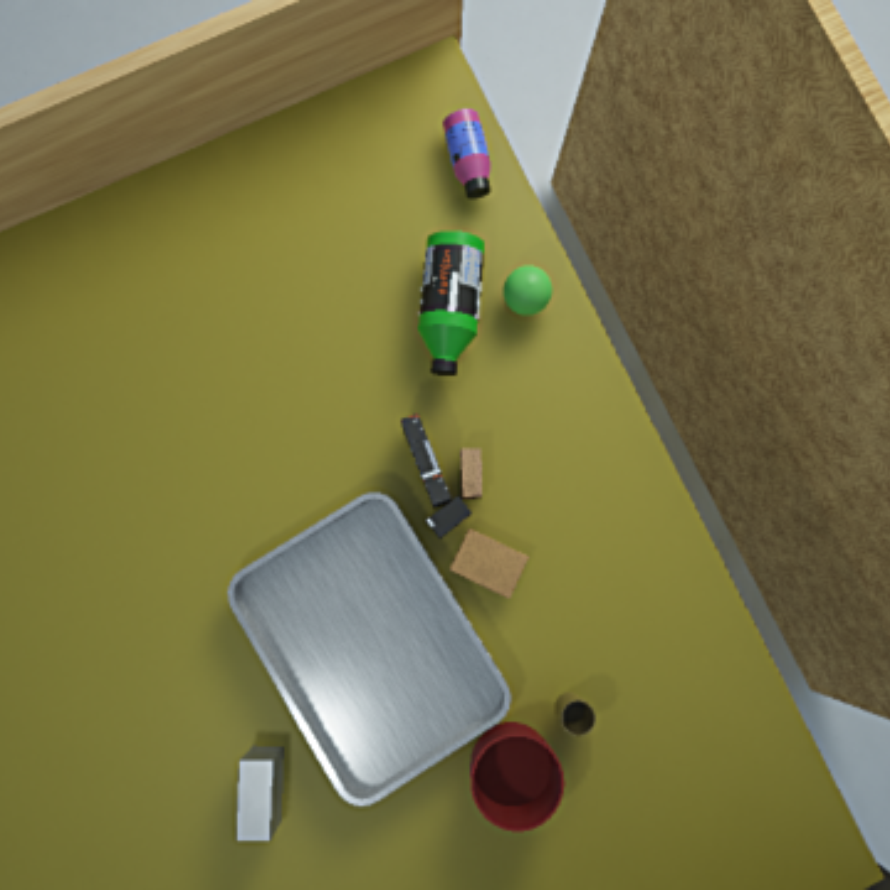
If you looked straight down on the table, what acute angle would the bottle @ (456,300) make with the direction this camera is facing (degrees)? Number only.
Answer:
1
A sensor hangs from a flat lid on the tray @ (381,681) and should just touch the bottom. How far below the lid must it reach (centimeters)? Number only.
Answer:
3.4
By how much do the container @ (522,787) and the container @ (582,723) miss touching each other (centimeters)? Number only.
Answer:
2.4
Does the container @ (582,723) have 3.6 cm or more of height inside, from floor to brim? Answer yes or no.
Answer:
Yes
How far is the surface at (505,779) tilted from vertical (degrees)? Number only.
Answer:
90
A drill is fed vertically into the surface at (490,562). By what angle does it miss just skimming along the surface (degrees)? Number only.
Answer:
90
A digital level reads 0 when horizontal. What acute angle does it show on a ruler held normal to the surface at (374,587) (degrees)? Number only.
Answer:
90
